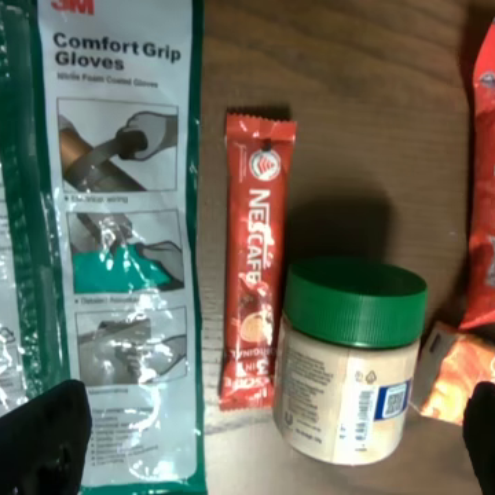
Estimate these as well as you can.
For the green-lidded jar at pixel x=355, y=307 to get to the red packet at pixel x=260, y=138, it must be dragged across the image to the left.
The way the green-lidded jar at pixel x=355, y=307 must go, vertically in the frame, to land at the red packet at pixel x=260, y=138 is up.
